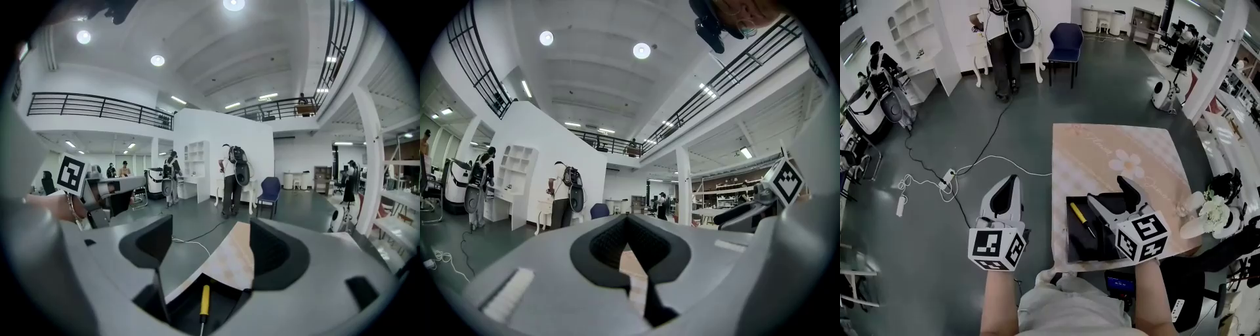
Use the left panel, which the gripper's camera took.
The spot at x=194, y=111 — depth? 353.9 centimetres or so.
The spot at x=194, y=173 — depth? 317.6 centimetres or so.
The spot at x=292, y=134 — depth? 372.7 centimetres or so.
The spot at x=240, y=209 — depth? 236.6 centimetres or so.
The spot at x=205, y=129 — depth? 323.6 centimetres or so.
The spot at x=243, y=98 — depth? 606.9 centimetres or so.
